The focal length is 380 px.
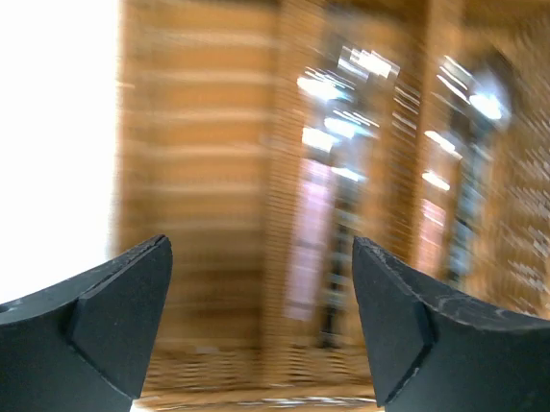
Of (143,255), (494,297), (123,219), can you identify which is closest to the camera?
(143,255)

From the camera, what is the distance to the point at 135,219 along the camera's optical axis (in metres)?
0.24

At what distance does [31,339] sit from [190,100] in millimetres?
210

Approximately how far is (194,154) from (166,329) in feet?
0.42

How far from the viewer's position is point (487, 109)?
0.26 metres

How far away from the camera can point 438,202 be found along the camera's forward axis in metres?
0.27

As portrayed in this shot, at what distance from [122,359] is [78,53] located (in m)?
0.22

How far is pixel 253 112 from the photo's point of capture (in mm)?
258

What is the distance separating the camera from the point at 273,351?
263mm

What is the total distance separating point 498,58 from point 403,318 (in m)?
0.25

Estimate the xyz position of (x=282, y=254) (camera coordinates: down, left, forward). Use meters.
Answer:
(0.034, -0.005, 0.272)

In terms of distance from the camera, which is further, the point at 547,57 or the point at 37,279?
the point at 37,279

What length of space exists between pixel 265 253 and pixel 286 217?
30mm

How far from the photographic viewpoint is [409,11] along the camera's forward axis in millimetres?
246

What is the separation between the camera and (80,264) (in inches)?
10.61

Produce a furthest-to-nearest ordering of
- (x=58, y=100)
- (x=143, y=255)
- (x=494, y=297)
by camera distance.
(x=494, y=297), (x=58, y=100), (x=143, y=255)

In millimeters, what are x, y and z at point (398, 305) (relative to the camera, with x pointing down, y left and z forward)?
(24, -30, 92)

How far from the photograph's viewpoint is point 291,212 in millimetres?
268

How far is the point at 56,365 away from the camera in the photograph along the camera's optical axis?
2.86 inches

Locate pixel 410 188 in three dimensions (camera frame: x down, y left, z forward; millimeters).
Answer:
(-12, -97, 270)

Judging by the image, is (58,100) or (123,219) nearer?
(123,219)

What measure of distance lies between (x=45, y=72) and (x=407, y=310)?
26.9 cm

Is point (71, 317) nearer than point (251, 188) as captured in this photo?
Yes
